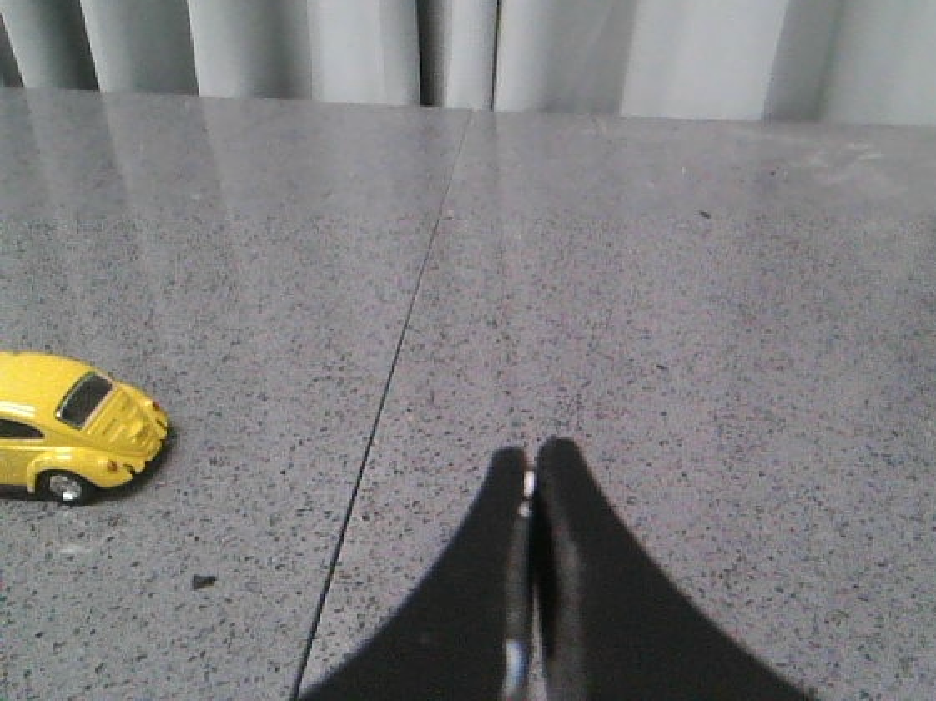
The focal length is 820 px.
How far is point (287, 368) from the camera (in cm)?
37.0
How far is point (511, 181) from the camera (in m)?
0.559
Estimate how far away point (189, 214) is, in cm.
49.8
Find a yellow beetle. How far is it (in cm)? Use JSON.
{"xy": [75, 426], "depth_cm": 29.2}
